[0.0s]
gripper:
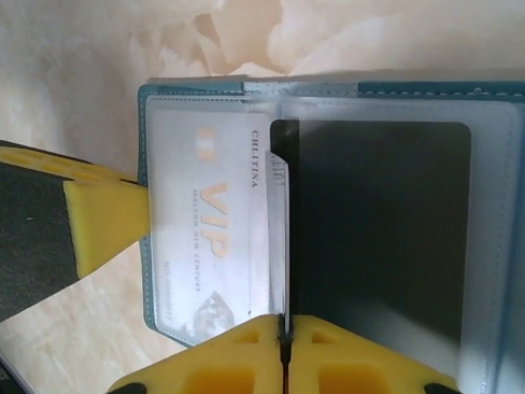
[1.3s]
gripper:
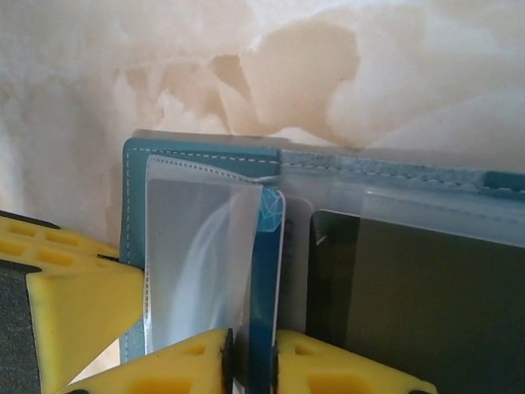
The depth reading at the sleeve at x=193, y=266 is 0.107m.
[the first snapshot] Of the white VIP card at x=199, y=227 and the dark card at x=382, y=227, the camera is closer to the dark card.
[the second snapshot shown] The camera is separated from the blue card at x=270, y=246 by 0.084m.
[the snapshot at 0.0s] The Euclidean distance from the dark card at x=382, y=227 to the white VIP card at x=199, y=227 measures 0.071m.
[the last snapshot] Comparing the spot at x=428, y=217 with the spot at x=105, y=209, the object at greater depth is the spot at x=105, y=209.
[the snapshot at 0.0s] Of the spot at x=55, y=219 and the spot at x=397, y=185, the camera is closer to the spot at x=397, y=185.
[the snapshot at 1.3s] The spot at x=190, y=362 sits 0.072m from the camera.
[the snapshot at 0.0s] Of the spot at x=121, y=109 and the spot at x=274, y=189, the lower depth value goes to the spot at x=274, y=189.
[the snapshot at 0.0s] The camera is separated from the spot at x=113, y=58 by 0.186m.
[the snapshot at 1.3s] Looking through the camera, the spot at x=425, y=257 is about 0.074m away.
